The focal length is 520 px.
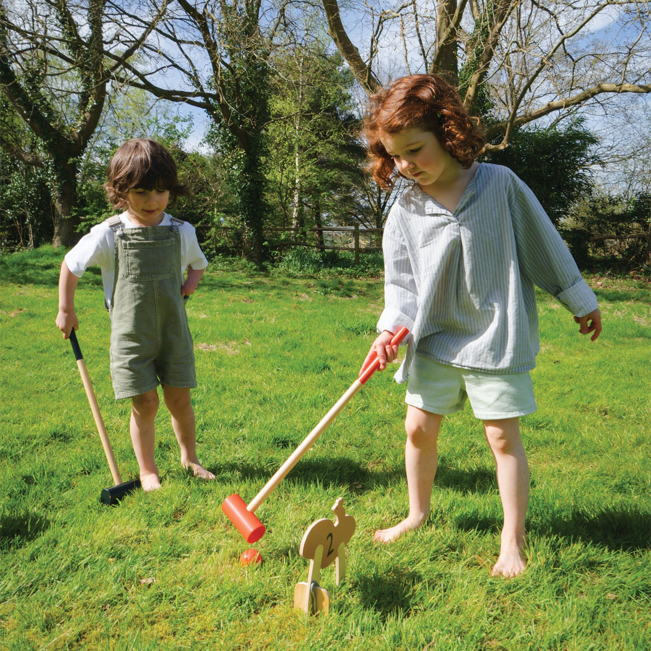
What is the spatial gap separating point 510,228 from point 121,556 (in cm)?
214

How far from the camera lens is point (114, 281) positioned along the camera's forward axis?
2.70m

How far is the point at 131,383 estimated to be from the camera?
8.83 ft

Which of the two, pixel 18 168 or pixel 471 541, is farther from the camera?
pixel 18 168

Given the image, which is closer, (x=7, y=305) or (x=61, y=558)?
(x=61, y=558)

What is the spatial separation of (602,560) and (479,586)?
0.57 meters

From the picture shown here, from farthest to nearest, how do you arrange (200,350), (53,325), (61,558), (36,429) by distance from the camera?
(53,325), (200,350), (36,429), (61,558)

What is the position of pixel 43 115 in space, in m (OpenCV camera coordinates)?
(-7.22, -5.36, 13.24)

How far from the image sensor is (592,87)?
393 inches

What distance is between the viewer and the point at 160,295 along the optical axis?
106 inches

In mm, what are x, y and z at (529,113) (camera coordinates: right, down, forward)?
(4523, -4703, 11477)

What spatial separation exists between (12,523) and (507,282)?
249cm

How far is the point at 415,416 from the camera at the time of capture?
2.28m

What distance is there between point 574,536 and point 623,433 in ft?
4.91

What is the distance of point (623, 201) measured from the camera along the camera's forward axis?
13727mm

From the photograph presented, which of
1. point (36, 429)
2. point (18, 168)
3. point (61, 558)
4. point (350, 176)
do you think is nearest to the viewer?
point (61, 558)

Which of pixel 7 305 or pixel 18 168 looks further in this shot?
pixel 18 168

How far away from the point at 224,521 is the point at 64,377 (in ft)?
9.61

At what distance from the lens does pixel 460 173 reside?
2.17m

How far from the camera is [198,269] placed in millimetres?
2953

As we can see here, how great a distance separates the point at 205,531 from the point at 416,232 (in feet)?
5.45

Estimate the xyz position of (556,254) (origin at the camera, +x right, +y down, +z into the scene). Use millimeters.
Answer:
(927, -284, 2082)

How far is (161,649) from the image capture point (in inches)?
69.4
